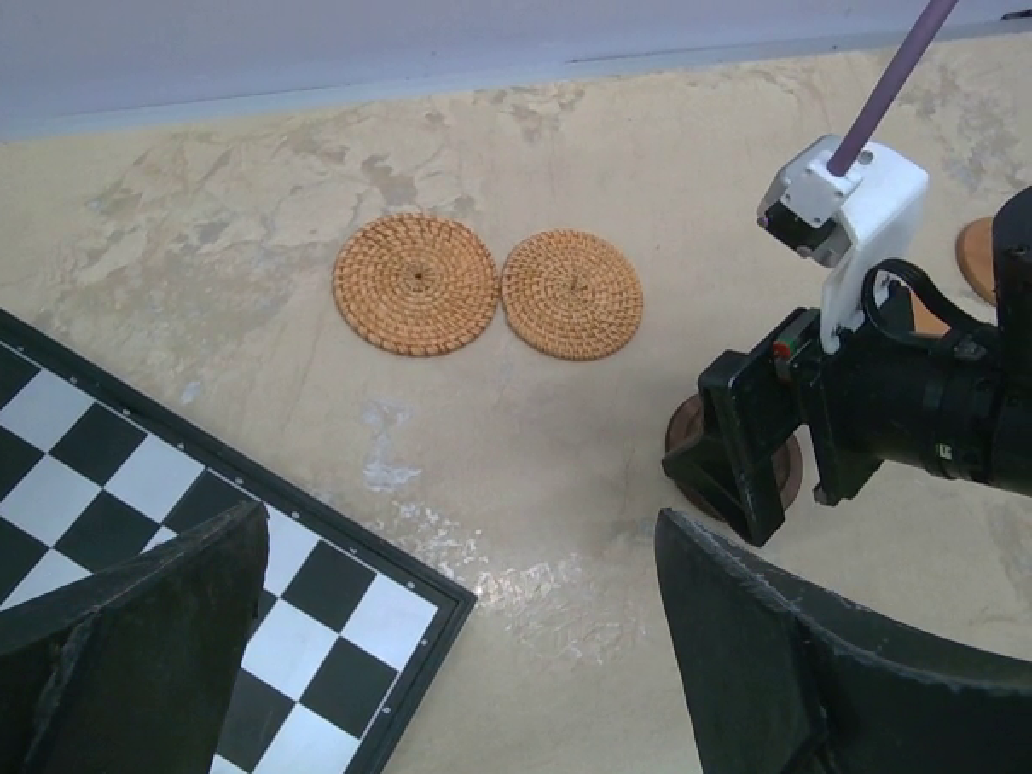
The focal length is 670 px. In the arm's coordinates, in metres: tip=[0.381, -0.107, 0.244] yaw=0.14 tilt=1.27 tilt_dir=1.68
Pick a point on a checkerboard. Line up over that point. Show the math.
Checkerboard: pixel (70, 476)
Spot straight below the gripper: (427, 632)
Offset right in the image ≈ -0.186 m
Offset up in the image ≈ 0.071 m
Image right, in the arm's axes = (cos(yaw), sin(yaw)) = (cos(0.14), sin(0.14)) = (0.990, 0.140)
Image up, in the arm's axes = (-sin(yaw), cos(yaw)) = (-0.140, 0.990)
Move = offset right * image right + offset up * image up = -0.186 * (0.990, 0.140) + 0.071 * (-0.140, 0.990) = (-0.194, 0.044) m
Goal = tip + move = (0.381, -0.107) + (-0.194, 0.044) = (0.187, -0.063) m
Distance to move = sqrt((-0.194)^2 + 0.044^2) = 0.199 m
Already lined up (within 0.02 m)? 0.199 >= 0.02, so no
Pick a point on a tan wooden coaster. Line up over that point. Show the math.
Tan wooden coaster: pixel (572, 290)
Spot straight below the gripper: (427, 632)
Offset right in the image ≈ 0.087 m
Offset up in the image ≈ 0.221 m
Image right, in the arm's axes = (cos(yaw), sin(yaw)) = (cos(0.14), sin(0.14)) = (0.990, 0.140)
Image up, in the arm's axes = (-sin(yaw), cos(yaw)) = (-0.140, 0.990)
Move = offset right * image right + offset up * image up = 0.087 * (0.990, 0.140) + 0.221 * (-0.140, 0.990) = (0.055, 0.231) m
Goal = tip + move = (0.381, -0.107) + (0.055, 0.231) = (0.436, 0.124) m
Distance to move = sqrt(0.055^2 + 0.231^2) = 0.237 m
Already lined up (within 0.02 m)? 0.237 >= 0.02, so no
